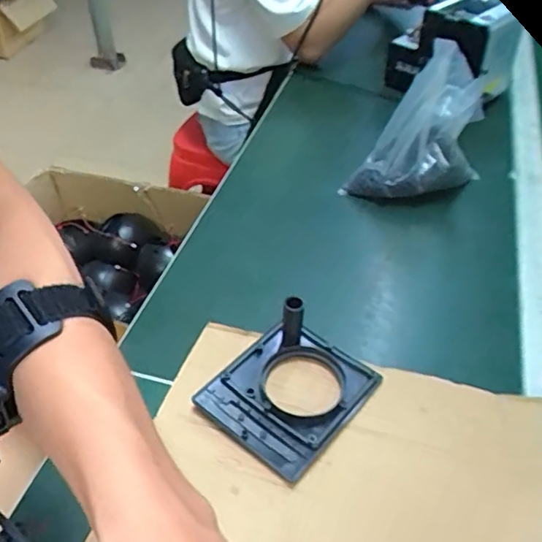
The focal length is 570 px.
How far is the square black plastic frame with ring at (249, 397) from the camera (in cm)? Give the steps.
Edges: (301, 299), (197, 409)
Actual size ≈ 13.8 cm
Size in pixels = sqrt((301 - 197)^2 + (409 - 299)^2) = 151 px
Depth = focal length * actual size / size in pixels = 570 * 13.8 / 151 = 52.1 cm
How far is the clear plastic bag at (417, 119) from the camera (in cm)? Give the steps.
Edges: (455, 42), (356, 196)
Actual size ≈ 25.1 cm
Size in pixels = sqrt((455 - 356)^2 + (196 - 42)^2) = 183 px
Depth = focal length * actual size / size in pixels = 570 * 25.1 / 183 = 78.2 cm
